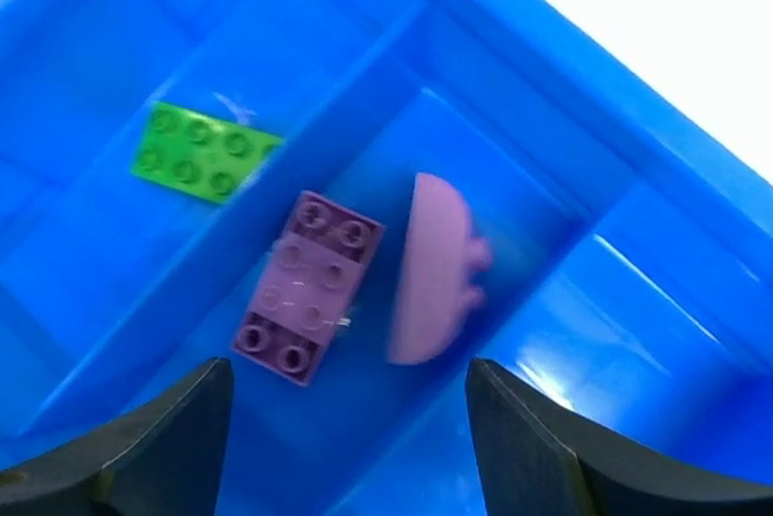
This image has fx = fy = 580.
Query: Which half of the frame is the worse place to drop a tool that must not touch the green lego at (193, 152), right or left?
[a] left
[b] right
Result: [a]
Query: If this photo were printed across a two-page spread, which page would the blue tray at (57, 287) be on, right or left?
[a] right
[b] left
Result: [b]
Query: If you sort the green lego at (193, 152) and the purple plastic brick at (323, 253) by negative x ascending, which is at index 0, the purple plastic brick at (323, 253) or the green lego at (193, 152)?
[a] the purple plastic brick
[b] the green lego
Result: [a]
